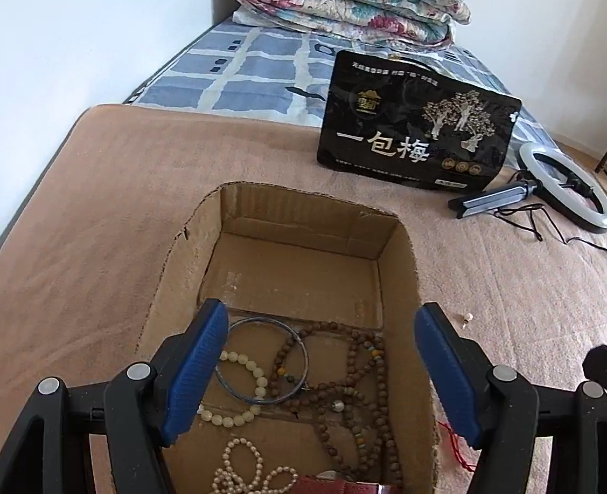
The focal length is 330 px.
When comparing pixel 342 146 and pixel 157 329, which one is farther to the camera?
pixel 342 146

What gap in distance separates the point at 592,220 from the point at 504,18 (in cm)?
129.2

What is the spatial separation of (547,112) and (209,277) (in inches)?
78.52

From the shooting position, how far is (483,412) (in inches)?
2.57

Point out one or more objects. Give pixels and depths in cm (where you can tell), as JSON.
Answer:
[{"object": "dark blue bangle", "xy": [263, 365]}, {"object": "brown bead necklace", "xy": [359, 398]}, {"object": "open cardboard box", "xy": [392, 257], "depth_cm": 28.3}, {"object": "pearl strand", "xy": [253, 478]}, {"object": "white bead bracelet", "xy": [237, 410]}, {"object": "black printed bag", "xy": [418, 144], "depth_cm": 36.0}]

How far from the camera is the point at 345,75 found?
32.0 centimetres

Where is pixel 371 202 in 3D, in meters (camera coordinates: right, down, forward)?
(0.078, -0.051, 0.377)

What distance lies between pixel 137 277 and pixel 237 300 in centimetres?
9.4

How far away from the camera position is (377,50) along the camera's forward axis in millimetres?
839

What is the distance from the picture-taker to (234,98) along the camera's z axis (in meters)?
0.51

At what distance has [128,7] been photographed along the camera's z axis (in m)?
0.39

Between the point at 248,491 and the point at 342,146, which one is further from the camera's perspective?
the point at 342,146

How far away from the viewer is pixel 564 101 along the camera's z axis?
4.322 ft

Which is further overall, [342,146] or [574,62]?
[574,62]

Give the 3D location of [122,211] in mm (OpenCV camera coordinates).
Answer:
(-190, -33, 310)

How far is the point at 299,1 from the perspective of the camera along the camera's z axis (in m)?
0.76

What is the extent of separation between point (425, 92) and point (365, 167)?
12.1 cm

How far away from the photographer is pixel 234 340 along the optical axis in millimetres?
247
